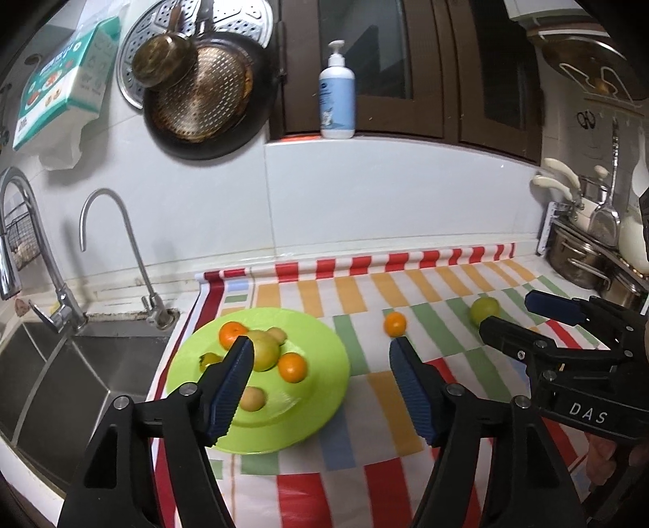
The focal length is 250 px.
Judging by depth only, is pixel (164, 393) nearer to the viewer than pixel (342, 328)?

Yes

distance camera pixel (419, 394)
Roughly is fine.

Approx. 8 cm

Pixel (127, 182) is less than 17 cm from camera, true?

No

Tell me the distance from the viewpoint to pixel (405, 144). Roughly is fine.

Approx. 38 cm

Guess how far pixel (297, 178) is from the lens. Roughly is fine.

Approx. 39 cm

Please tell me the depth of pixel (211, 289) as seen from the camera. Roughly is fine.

Approx. 45 cm

